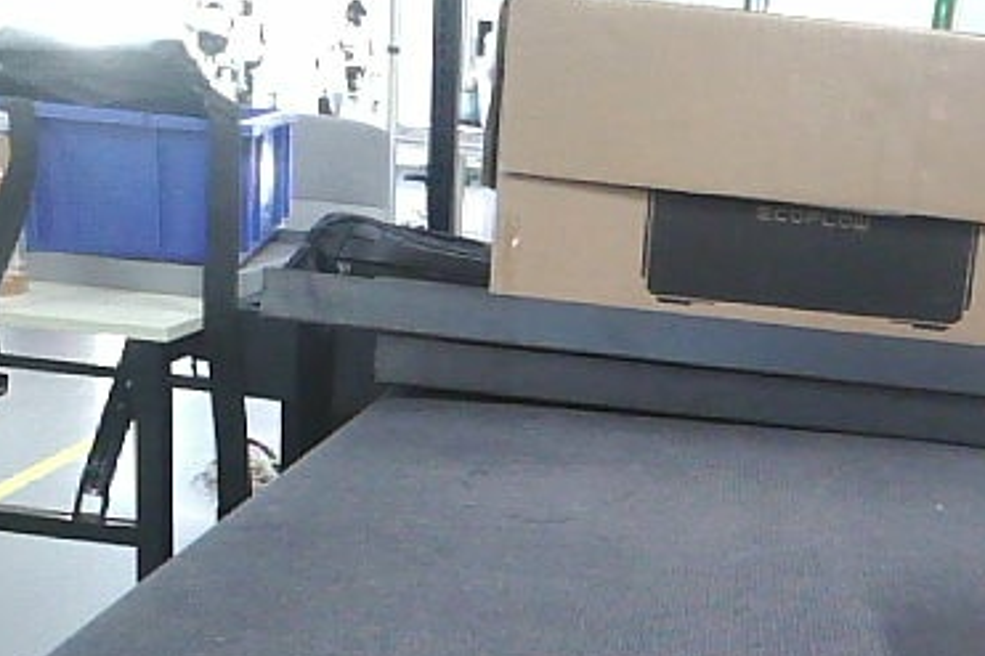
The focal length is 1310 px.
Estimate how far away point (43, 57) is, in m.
1.530
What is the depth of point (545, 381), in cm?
104.2
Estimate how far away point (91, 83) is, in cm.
153.6
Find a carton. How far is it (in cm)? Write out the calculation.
Location: (702, 160)
Edge pixels: (799, 323), (829, 22)
Span in the image = sqrt((829 - 799)**2 + (323 - 22)**2) = 302 px
Physical span ~ 22.7 cm
Distance = focal length * physical span / span in the image = 1310 * 22.7 / 302 = 98.5 cm
